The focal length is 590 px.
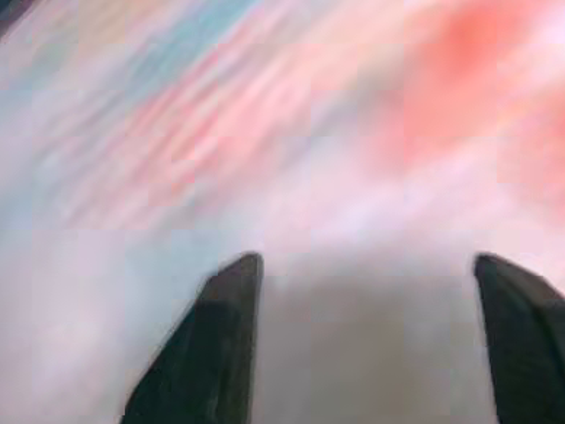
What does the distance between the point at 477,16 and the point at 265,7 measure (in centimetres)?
8.9

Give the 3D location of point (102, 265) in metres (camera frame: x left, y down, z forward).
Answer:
(0.059, 0.017, 0.199)

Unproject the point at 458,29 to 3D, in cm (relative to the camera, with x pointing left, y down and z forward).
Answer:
(-5.2, -5.4, 17.0)

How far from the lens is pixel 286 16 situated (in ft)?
0.711

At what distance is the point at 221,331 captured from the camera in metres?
0.079

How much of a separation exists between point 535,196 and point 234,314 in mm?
87

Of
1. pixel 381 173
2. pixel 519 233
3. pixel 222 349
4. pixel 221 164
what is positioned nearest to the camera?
pixel 222 349

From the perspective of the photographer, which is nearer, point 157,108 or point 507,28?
point 507,28

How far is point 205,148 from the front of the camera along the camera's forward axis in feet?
0.664

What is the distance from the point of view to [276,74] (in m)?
0.203

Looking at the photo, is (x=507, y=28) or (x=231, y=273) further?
(x=507, y=28)

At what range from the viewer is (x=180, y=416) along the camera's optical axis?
7.1cm

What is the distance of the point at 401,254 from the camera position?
0.141m

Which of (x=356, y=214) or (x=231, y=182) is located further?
(x=231, y=182)

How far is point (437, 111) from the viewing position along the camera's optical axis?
6.30 inches

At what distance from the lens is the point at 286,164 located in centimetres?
17.8

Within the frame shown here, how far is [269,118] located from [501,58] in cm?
7.4

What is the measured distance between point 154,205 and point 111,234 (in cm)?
1.9

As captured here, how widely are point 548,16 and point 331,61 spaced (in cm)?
6.6

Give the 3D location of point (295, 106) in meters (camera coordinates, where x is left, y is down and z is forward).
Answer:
(-0.004, -0.034, 0.189)

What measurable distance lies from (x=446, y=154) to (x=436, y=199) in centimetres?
1.4

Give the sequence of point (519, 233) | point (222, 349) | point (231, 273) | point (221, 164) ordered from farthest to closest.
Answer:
1. point (221, 164)
2. point (519, 233)
3. point (231, 273)
4. point (222, 349)

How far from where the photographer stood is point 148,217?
20.0cm
